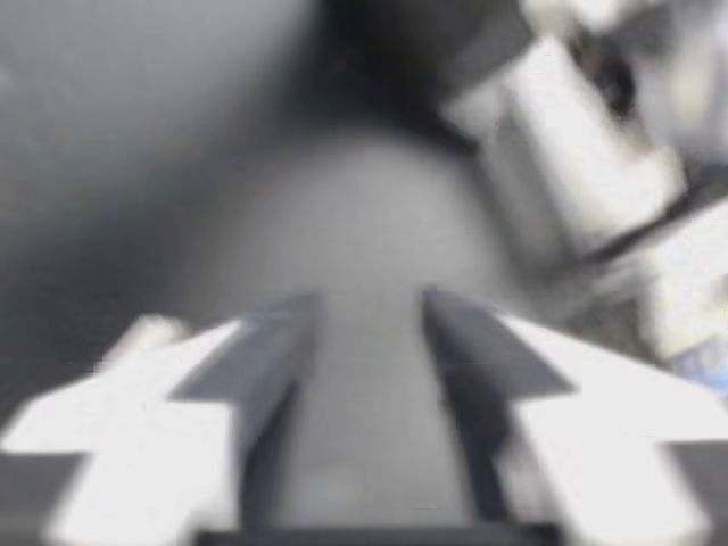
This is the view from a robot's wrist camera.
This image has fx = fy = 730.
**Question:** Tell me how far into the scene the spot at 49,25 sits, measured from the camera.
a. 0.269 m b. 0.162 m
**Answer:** a

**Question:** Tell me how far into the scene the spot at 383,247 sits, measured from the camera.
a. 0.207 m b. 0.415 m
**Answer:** b

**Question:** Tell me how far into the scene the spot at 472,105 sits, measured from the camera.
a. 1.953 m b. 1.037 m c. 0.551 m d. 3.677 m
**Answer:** c

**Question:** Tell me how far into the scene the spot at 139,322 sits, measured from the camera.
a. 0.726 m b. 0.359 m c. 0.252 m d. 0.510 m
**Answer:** c

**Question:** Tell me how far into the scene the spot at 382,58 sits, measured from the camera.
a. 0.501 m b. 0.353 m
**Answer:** a

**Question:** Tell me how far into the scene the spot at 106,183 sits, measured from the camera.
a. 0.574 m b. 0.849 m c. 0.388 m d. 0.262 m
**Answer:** d

